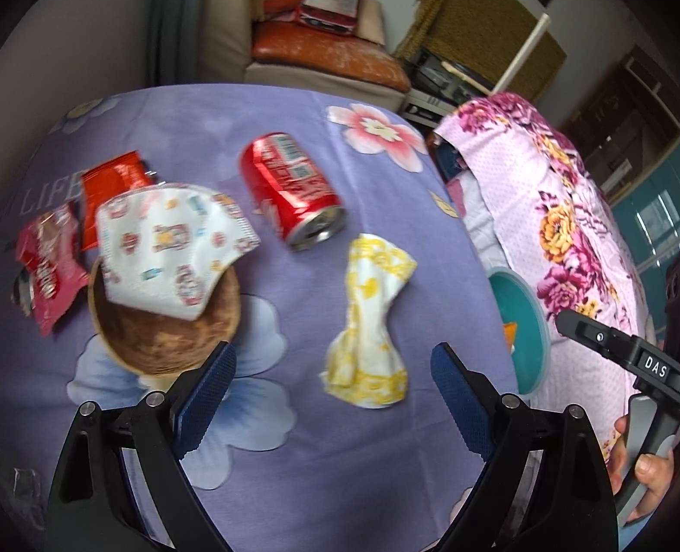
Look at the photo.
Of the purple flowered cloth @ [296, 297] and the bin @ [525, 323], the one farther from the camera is the bin.
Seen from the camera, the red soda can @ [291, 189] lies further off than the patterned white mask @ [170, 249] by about 3.8 centimeters.
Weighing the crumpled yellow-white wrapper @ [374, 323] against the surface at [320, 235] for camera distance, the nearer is the crumpled yellow-white wrapper @ [374, 323].
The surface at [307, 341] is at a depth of 18.7 centimeters.
